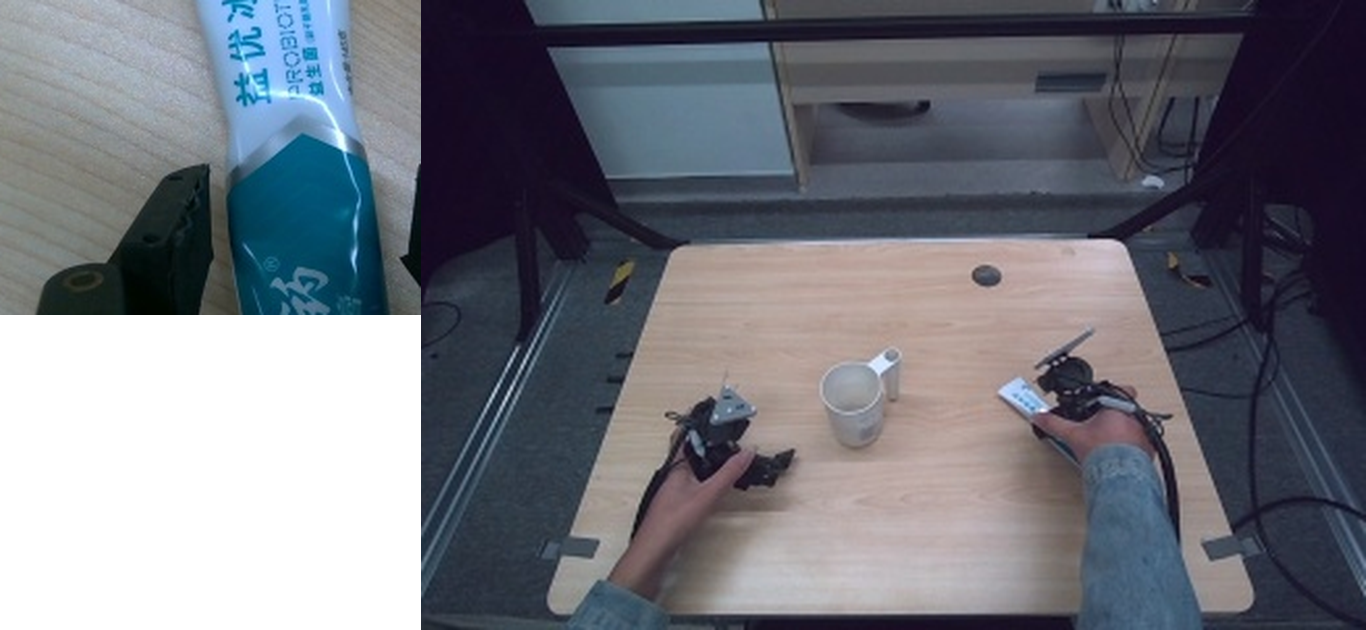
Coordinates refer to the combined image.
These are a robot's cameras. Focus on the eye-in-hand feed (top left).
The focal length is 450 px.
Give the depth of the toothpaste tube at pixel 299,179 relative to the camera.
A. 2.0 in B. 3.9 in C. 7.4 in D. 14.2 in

B.

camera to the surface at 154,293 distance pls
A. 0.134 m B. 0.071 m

B.

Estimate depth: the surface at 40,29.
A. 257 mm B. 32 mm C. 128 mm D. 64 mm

C.

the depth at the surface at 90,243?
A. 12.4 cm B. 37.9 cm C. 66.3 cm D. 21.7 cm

A.

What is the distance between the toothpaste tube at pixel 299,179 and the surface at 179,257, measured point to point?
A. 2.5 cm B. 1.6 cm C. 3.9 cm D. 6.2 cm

C.

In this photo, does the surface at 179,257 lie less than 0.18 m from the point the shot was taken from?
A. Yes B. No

A.

